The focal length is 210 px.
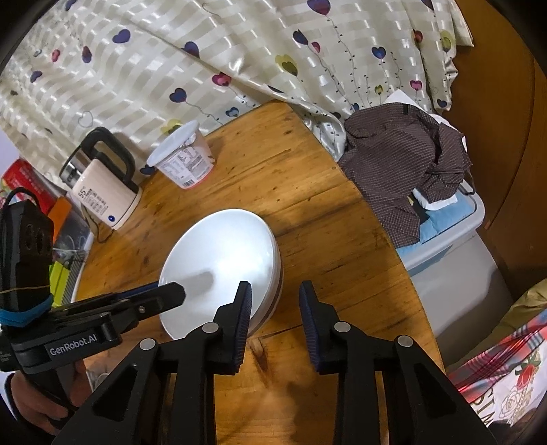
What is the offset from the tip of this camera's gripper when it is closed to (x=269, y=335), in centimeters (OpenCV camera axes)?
(-0.4, 5.0, 3.3)

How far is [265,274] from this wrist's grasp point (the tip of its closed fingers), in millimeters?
30

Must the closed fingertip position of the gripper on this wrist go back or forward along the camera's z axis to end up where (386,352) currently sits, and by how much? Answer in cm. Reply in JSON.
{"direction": "back", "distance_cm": 6.7}

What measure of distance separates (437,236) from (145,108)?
2.837 ft

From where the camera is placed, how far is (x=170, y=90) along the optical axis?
0.421 meters

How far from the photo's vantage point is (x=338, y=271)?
16.8 cm

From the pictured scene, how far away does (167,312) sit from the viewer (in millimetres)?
147

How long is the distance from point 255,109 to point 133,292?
1.592 feet

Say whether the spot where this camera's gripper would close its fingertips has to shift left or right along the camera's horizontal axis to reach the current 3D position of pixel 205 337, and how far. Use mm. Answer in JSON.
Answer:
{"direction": "left", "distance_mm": 27}

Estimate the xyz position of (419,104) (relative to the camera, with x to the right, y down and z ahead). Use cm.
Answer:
(49.6, -43.4, 48.4)

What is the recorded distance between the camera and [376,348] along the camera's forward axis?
65 mm

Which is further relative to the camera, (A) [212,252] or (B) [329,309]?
(A) [212,252]

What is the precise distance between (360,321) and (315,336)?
0.082 m

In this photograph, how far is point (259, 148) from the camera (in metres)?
0.335

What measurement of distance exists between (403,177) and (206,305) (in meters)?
0.507

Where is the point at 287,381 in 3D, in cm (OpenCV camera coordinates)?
(1.1, 11.6, 13.4)

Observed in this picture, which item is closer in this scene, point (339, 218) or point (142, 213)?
point (339, 218)

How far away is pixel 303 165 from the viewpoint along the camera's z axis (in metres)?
0.261

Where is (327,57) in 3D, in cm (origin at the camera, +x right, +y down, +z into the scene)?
(15.4, -49.4, 42.6)

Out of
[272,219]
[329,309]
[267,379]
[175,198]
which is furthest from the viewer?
[175,198]

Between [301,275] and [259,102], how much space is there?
516 millimetres

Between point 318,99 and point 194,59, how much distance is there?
352 millimetres

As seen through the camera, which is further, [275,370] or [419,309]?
[275,370]

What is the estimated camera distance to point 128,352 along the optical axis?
214 mm

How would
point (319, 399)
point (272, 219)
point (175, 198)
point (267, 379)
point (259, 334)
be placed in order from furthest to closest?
point (175, 198)
point (272, 219)
point (259, 334)
point (267, 379)
point (319, 399)

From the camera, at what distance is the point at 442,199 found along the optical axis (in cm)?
41.8

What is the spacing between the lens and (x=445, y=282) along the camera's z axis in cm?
61.1
